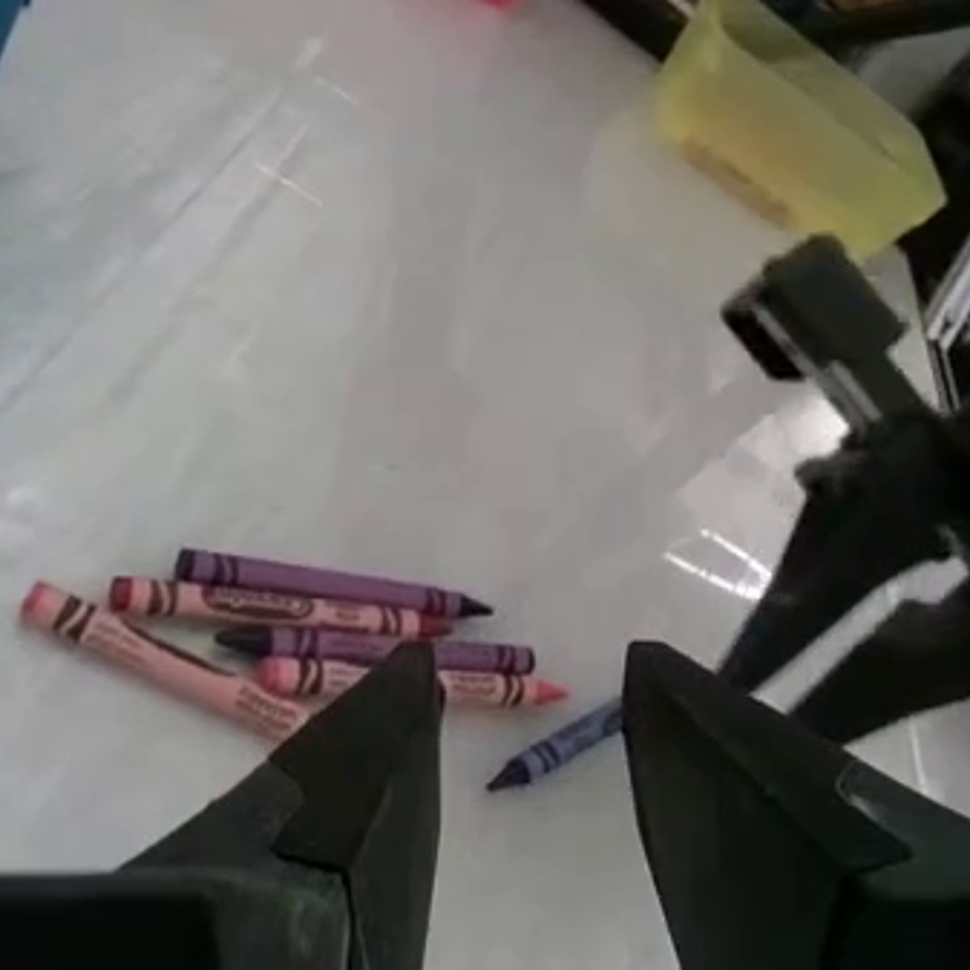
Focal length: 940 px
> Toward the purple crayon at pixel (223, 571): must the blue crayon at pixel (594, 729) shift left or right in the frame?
Left
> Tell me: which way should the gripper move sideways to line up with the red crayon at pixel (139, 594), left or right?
Left
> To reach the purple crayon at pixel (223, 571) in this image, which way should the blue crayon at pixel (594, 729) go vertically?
Up
